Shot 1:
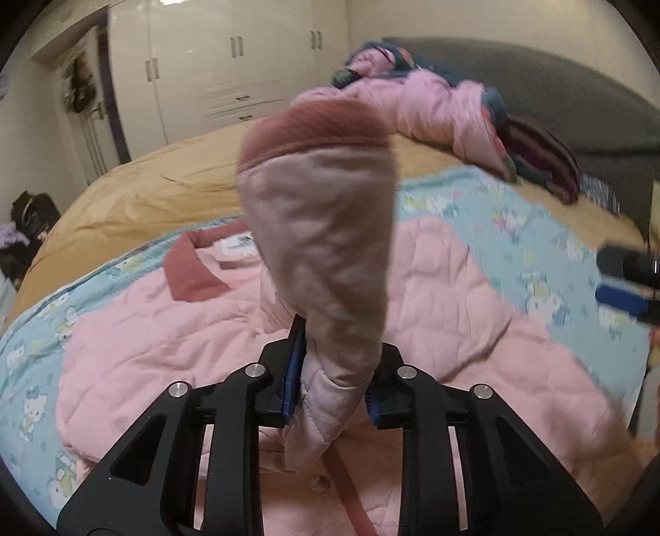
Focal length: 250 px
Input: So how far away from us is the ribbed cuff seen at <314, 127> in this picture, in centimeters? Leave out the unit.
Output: 4.9
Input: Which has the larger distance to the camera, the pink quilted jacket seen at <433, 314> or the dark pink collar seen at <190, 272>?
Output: dark pink collar
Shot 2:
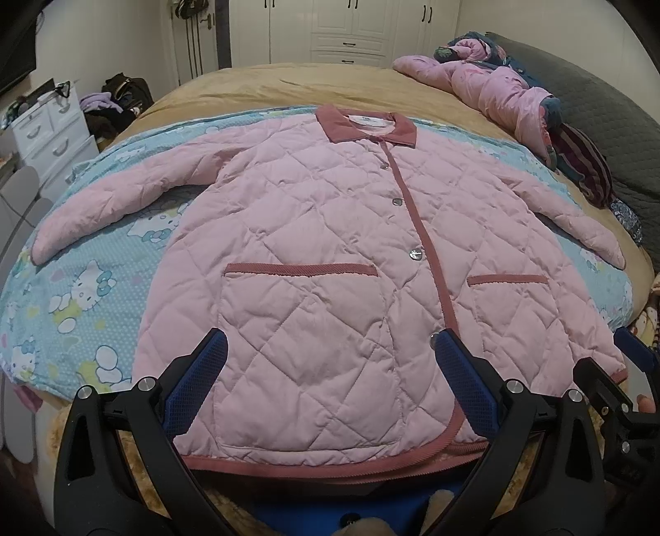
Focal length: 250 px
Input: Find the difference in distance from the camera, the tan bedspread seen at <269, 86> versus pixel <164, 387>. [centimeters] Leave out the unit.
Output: 75.5
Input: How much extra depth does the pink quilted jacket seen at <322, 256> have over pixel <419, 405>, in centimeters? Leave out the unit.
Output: 7.2
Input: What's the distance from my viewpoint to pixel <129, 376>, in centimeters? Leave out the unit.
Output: 17.6
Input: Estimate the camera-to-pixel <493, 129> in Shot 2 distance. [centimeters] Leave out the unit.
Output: 75.7
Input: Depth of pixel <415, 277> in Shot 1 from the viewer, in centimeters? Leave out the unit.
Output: 26.3
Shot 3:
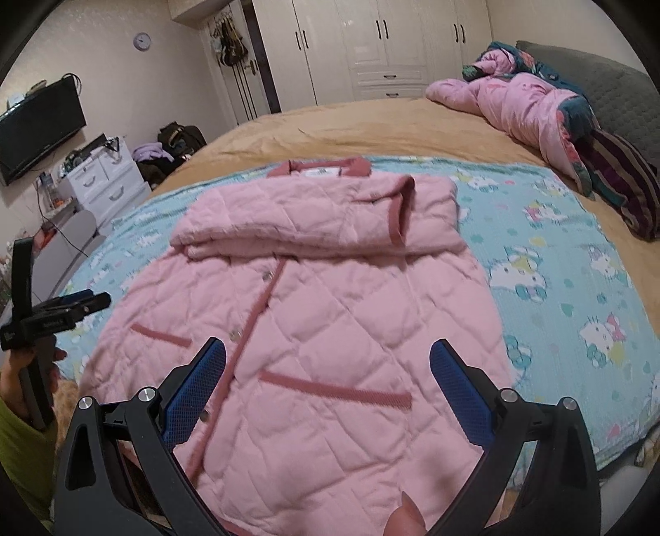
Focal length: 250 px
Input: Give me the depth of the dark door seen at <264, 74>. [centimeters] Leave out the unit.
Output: 209.3
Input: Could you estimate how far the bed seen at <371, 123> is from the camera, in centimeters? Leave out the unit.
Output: 92.1
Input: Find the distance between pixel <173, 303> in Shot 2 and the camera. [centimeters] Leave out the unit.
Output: 19.7
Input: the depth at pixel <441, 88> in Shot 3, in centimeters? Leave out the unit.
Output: 110.9
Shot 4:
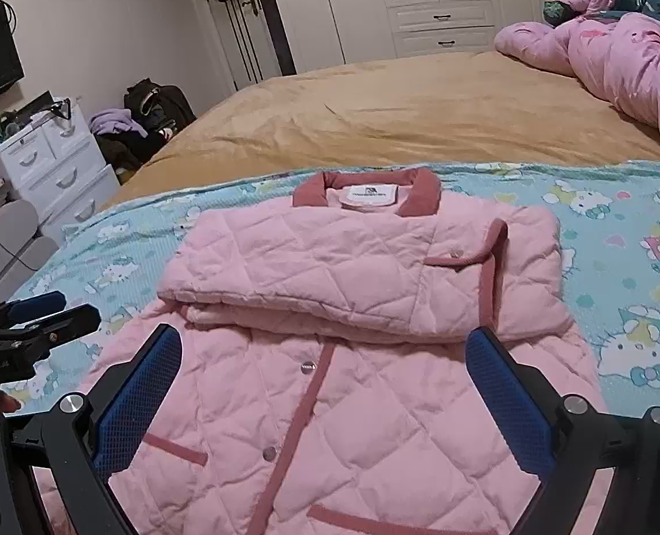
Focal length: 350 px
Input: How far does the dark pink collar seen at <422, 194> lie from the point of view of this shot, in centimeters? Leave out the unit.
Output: 49.9
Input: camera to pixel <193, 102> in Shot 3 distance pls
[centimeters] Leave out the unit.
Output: 218.5
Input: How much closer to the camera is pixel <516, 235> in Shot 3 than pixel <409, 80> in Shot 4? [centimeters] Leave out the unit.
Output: 79.9
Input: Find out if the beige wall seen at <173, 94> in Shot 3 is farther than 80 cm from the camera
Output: Yes.
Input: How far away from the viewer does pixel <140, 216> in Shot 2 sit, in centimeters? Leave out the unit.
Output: 31.7
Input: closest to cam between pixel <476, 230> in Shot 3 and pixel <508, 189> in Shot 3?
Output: pixel <476, 230> in Shot 3
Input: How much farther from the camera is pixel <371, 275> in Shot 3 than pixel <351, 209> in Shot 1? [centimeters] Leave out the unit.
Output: 24.4
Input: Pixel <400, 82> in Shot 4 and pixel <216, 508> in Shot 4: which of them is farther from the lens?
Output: pixel <400, 82> in Shot 4
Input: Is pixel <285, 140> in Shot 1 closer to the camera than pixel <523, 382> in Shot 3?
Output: Yes.
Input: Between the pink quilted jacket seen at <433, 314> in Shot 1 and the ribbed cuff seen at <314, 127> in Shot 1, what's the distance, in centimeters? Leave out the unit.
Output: 21.4
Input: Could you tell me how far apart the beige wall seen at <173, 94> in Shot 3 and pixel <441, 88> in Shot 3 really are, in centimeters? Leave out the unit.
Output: 258.0
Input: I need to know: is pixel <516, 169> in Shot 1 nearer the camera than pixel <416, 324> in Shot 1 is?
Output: No.
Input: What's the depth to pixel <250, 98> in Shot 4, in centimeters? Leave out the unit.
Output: 141.7
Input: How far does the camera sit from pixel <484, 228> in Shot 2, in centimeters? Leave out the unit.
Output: 30.4
